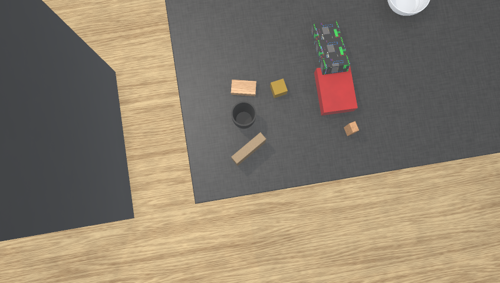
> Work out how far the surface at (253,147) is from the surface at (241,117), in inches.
4.0 inches.
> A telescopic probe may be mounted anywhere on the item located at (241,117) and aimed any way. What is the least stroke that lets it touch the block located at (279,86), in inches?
2.4 inches.
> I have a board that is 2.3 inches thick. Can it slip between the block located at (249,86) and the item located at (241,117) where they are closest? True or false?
False.
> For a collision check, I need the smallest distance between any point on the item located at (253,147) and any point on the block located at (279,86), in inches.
3.8 inches.
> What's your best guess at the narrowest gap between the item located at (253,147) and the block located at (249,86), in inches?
3.7 inches.
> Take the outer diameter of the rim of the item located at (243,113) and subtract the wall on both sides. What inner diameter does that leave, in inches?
1.9 inches.
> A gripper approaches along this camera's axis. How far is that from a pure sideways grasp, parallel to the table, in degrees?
82°.
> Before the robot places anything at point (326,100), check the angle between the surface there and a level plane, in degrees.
0°.
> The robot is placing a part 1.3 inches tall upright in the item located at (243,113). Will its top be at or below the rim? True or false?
True.
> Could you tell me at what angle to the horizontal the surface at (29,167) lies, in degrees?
90°.
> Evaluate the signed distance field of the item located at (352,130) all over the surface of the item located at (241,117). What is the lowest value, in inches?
8.0 inches.
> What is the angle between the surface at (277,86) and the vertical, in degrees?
90°.
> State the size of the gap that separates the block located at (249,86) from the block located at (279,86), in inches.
1.3 inches.
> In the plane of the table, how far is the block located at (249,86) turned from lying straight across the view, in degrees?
4°.
